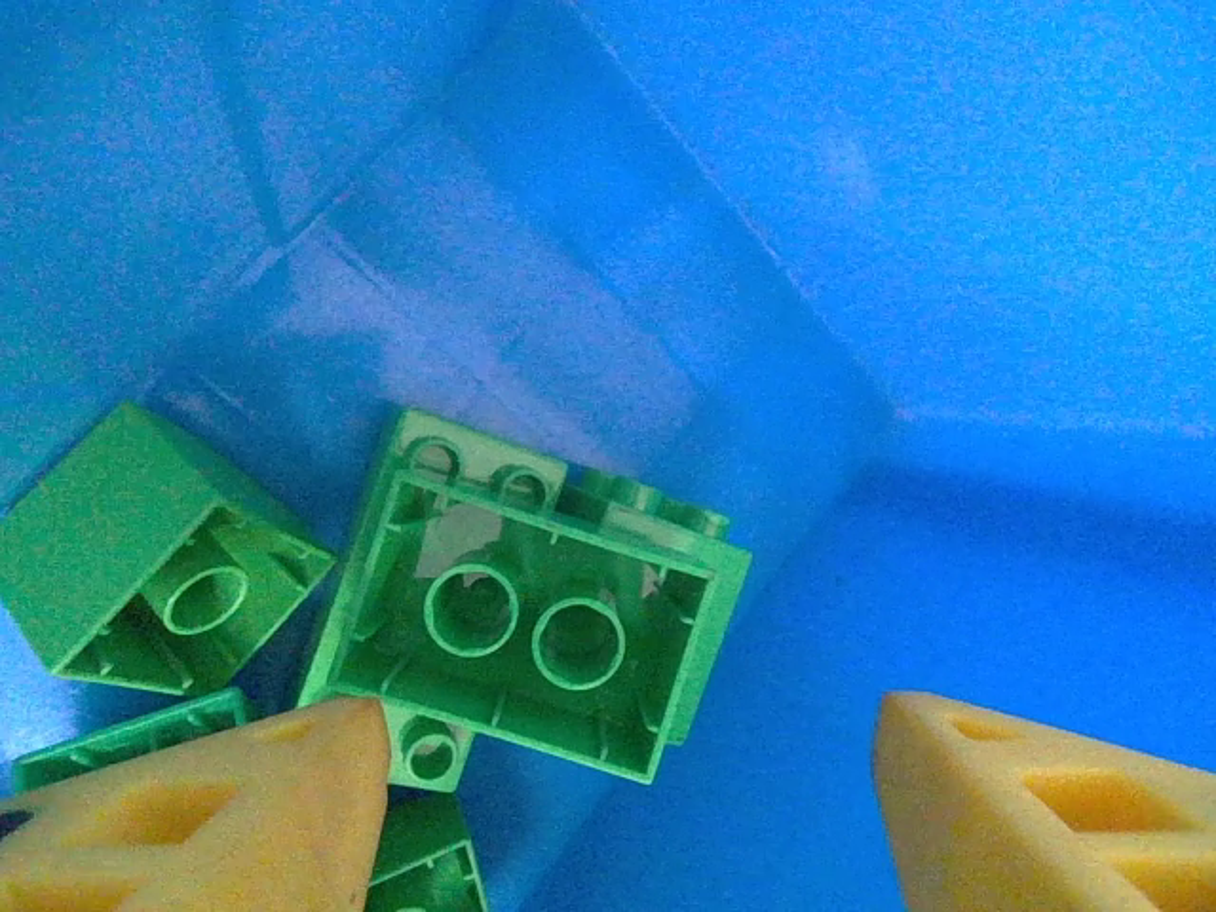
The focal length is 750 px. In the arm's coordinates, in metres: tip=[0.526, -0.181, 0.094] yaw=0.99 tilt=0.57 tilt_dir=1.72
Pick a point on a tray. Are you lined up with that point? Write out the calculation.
Tray: pixel (912, 228)
Spot straight below the gripper: (543, 658)
Offset right in the image ~ 0.065 m
Offset up in the image ~ 0.072 m
Image right, in the arm's axes = (cos(yaw), sin(yaw)) = (cos(0.99), sin(0.99)) = (0.549, 0.836)
Image up, in the arm's axes = (-sin(yaw), cos(yaw)) = (-0.836, 0.549)
Move = offset right * image right + offset up * image up = 0.065 * (0.549, 0.836) + 0.072 * (-0.836, 0.549) = (-0.025, 0.094) m
Target = tip + move = (0.526, -0.181) + (-0.025, 0.094) = (0.501, -0.087) m
Distance to move = sqrt((-0.025)**2 + 0.094**2) = 0.097 m
Lined up (within 0.02 m)? 0.097 >= 0.02, so no
